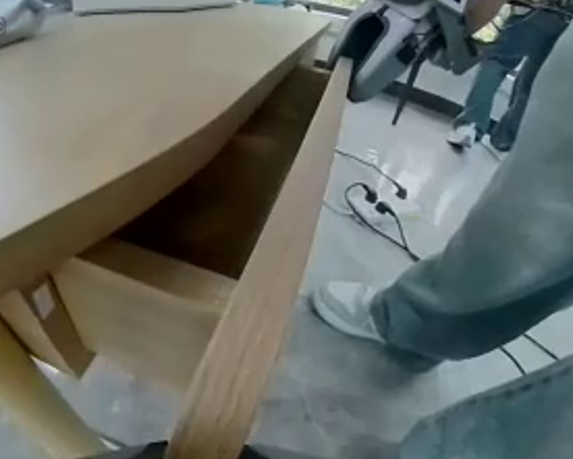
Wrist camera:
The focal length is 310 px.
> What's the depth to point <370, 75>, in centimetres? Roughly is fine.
32 cm from the camera.
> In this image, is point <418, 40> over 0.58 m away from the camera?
No
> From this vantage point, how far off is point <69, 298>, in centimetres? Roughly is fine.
Depth: 11 cm.
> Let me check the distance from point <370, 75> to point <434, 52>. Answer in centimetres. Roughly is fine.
roughly 9 cm
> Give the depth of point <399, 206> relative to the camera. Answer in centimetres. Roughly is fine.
The camera is 101 cm from point <399, 206>.
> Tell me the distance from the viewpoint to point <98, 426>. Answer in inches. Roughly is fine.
Somewhere near 14 in.
